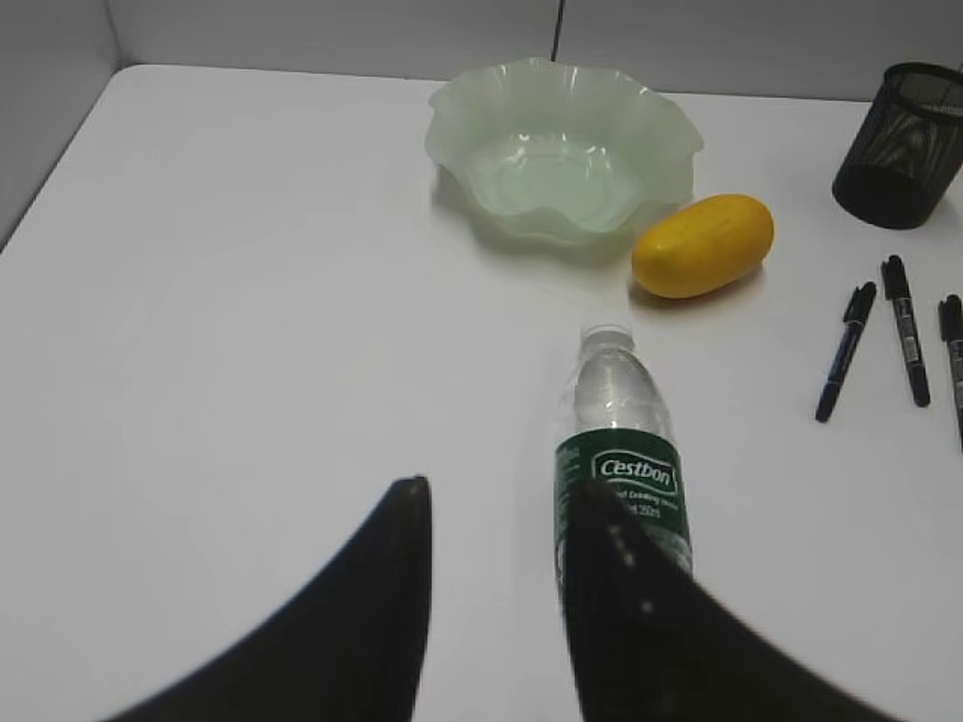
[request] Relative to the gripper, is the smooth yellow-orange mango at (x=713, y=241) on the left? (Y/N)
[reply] N
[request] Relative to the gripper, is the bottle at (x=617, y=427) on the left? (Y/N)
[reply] N
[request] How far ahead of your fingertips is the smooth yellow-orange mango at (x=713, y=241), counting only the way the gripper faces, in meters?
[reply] 0.381
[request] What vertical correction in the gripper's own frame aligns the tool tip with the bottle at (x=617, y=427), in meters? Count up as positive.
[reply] -0.105
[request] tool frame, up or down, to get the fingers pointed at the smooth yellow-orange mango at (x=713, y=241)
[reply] down
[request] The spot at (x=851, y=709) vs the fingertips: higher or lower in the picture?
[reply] lower
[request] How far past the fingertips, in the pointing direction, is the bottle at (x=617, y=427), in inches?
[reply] 9.1
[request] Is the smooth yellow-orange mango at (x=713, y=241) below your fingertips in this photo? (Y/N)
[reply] N
